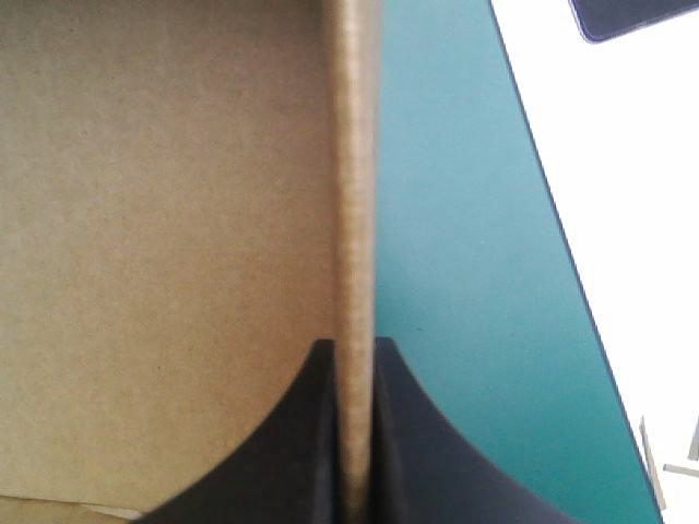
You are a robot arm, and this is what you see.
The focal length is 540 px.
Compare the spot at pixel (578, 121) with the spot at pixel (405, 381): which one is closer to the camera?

The spot at pixel (405, 381) is closer to the camera.

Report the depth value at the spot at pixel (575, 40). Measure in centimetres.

Somewhere near 28.3 centimetres.

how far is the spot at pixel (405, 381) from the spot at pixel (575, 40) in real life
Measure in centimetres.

It's about 24.9 centimetres.

